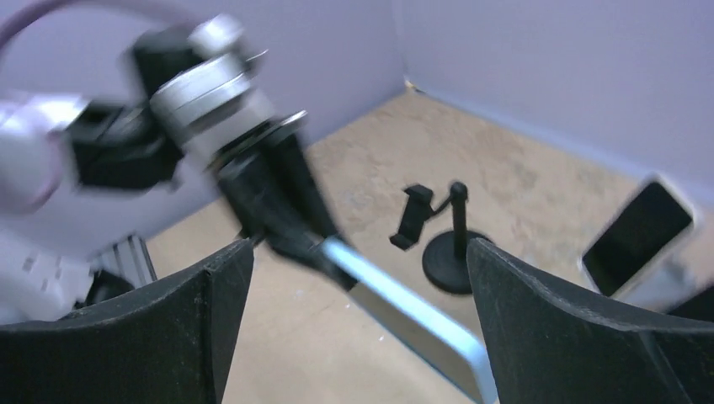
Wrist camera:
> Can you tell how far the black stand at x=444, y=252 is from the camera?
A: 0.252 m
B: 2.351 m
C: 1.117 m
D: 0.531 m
D: 0.531 m
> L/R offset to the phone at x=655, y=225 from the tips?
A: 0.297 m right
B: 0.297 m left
A: 0.297 m right
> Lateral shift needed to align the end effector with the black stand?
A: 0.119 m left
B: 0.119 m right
B: 0.119 m right
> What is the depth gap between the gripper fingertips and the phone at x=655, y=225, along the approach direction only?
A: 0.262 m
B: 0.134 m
B: 0.134 m
